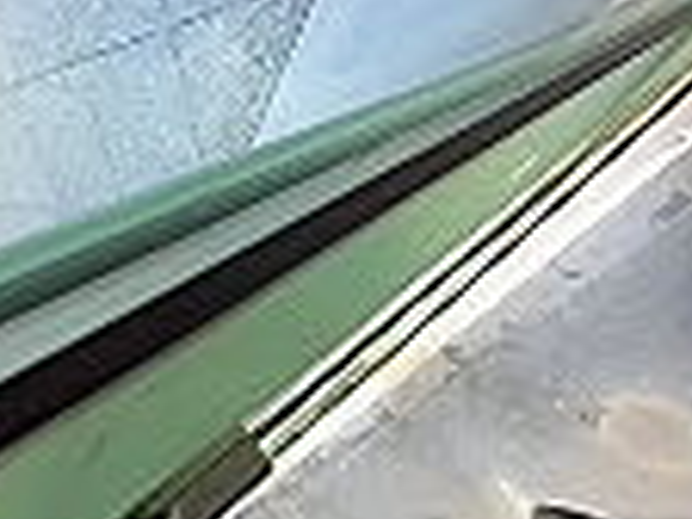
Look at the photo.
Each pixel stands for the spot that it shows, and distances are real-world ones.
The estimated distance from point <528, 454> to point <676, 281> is 0.54 m.
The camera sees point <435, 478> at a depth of 1.55 m.
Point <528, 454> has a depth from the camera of 1.31 m.
